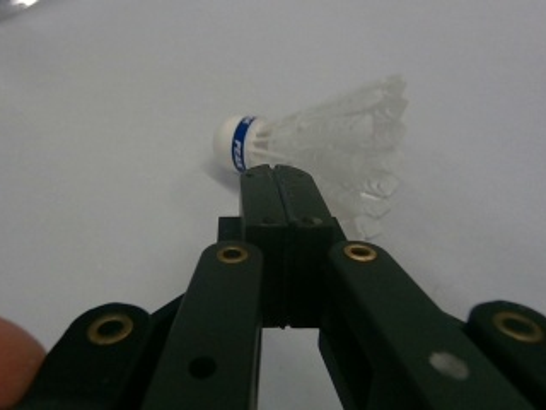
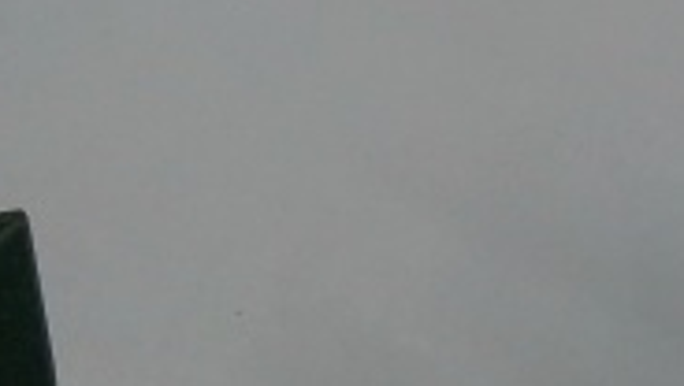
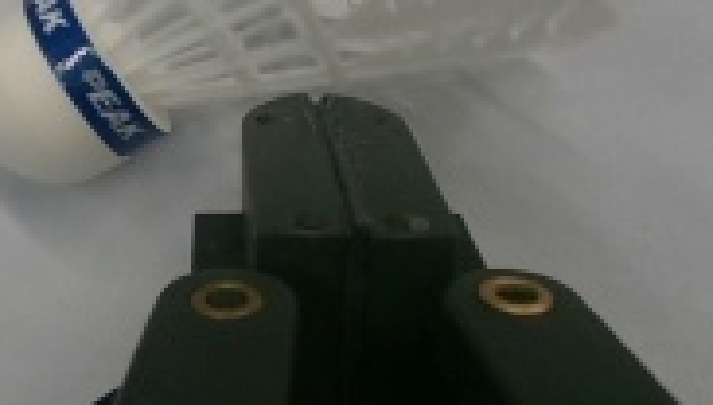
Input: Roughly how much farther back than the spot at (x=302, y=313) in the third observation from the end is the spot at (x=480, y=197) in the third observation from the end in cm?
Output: 8.6 centimetres.
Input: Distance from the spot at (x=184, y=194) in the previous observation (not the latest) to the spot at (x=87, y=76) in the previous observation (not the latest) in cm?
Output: 7.2 centimetres.
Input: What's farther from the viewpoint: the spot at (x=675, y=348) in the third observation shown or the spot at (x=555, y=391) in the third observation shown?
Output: The spot at (x=675, y=348) in the third observation shown.
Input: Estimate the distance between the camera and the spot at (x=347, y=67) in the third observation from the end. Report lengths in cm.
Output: 22.5 centimetres.
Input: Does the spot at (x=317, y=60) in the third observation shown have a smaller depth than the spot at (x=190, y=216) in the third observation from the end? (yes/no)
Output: Yes.
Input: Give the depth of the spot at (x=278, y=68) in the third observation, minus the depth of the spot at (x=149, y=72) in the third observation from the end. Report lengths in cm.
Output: -11.8 centimetres.
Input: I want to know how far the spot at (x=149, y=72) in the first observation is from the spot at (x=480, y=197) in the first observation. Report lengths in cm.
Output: 19.3 centimetres.
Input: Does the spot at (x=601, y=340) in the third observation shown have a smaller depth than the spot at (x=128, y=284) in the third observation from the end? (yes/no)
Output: Yes.
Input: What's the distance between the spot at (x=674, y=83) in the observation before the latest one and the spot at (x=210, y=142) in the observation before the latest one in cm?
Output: 13.7 centimetres.
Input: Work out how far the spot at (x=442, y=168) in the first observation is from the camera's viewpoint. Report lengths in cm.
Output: 18.2 centimetres.
